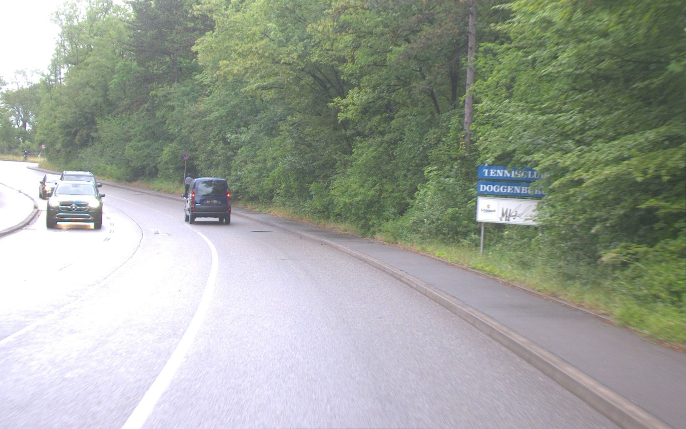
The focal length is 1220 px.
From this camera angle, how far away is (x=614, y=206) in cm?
1664

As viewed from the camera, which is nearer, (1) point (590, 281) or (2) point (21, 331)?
(2) point (21, 331)

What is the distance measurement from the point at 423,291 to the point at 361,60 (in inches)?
856

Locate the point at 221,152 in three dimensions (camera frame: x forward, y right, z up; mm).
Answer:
(72732, -7102, 3411)

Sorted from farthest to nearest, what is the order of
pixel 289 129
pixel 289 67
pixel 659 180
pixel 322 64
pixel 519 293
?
pixel 289 129 → pixel 289 67 → pixel 322 64 → pixel 519 293 → pixel 659 180

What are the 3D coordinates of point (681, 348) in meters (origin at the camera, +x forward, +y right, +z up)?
(11.48, 3.19, -1.28)

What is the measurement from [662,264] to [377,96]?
21.6 metres

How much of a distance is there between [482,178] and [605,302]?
50.6ft

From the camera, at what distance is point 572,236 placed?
2033cm

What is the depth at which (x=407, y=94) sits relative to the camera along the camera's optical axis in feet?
135

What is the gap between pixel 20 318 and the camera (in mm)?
14379

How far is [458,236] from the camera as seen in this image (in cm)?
2946

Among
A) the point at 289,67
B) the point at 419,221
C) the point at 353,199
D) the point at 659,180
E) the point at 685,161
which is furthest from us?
the point at 289,67

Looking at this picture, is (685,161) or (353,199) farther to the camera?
(353,199)

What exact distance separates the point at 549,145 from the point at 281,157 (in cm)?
3784

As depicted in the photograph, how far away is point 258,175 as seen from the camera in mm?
59293

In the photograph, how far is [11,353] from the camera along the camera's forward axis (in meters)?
11.6

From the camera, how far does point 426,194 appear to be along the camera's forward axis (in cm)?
3167

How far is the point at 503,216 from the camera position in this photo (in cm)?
2438

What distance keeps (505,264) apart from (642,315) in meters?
9.15

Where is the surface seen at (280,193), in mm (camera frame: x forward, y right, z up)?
(58186, -2853, 807)

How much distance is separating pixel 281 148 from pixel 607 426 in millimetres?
49887

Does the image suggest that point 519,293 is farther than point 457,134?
No
